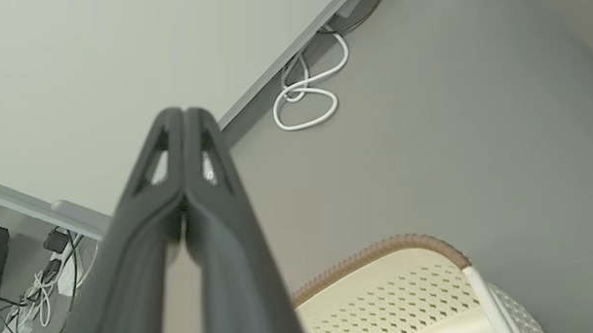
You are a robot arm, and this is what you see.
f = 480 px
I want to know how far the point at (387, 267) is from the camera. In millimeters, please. 477
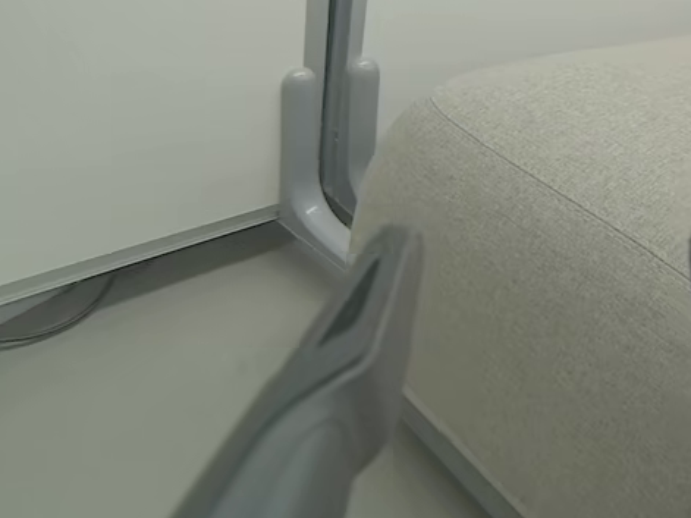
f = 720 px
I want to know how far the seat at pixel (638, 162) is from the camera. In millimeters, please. 419
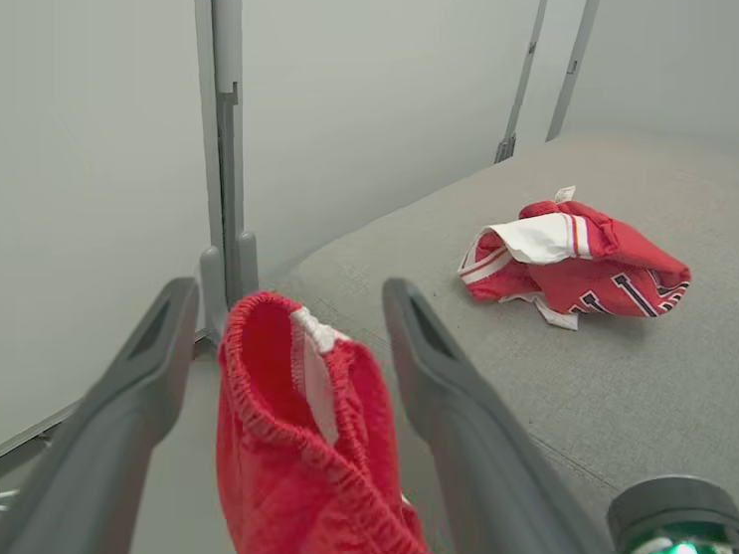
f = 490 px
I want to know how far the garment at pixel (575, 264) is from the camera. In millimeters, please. 473
